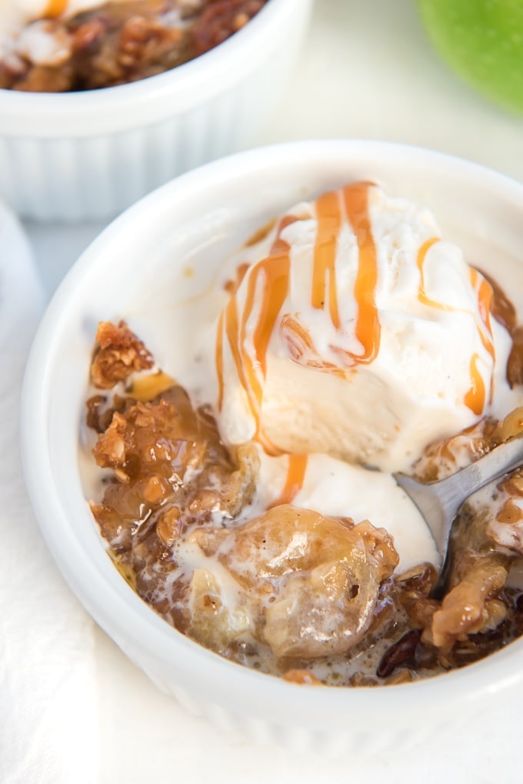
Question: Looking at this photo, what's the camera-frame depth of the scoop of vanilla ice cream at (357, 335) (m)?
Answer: 0.253

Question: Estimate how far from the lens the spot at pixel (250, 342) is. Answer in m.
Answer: 0.262

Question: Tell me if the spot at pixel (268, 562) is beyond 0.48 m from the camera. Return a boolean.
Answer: false

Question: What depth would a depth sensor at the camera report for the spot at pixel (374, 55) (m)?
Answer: 0.338

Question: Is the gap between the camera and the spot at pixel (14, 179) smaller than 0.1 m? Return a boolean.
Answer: false

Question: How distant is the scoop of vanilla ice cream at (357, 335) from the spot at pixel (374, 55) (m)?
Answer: 0.107

